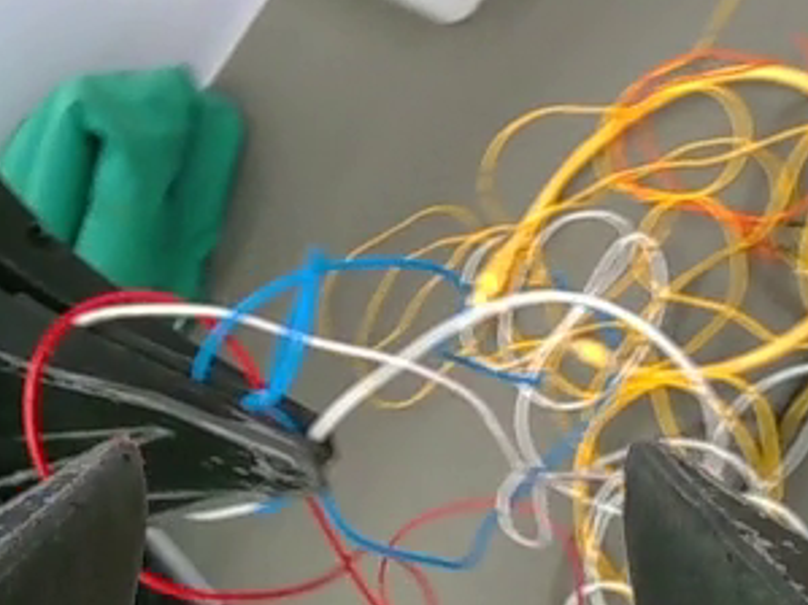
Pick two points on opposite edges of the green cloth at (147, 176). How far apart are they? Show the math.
Real span: about 14.4 cm
Edge pixels: (8, 142), (229, 197)
Apparent span = sqrt((229 - 8)^2 + (197 - 142)^2) = 228 px
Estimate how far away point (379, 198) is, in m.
0.620
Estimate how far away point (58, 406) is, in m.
0.221
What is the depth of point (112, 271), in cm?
61.7
